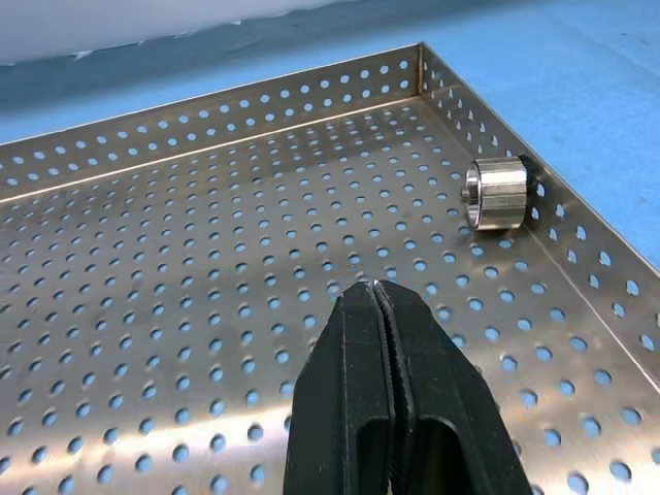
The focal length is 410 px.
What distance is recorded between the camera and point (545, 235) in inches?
7.88

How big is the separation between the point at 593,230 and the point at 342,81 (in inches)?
7.65

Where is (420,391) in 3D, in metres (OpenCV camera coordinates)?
(0.015, 0.022, 0.062)

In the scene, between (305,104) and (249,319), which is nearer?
(249,319)

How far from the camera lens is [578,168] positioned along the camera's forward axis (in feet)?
0.794

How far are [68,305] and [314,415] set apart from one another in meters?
0.217

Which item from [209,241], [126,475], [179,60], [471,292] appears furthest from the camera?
[179,60]

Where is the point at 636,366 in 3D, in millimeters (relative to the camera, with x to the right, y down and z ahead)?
(123, 47, 159)

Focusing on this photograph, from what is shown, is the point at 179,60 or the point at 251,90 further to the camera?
the point at 179,60

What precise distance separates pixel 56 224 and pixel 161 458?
19.5 centimetres

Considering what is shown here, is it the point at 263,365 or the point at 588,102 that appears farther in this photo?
the point at 588,102

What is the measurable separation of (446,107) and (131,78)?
346 mm

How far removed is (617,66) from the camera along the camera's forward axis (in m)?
0.315

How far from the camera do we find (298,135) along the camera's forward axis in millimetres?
304

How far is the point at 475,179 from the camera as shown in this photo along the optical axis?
211mm

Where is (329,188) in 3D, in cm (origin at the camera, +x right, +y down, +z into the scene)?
(0.3, -3.8, 26.3)

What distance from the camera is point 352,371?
6.6 centimetres

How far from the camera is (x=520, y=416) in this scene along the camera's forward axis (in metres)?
0.152

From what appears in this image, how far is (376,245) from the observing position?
0.729 ft

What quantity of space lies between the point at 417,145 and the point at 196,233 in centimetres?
15.6

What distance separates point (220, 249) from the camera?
23.9 cm

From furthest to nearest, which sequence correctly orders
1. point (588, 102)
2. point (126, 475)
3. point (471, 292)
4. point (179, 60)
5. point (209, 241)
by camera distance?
point (179, 60) → point (588, 102) → point (209, 241) → point (471, 292) → point (126, 475)

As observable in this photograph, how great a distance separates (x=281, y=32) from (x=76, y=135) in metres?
0.287
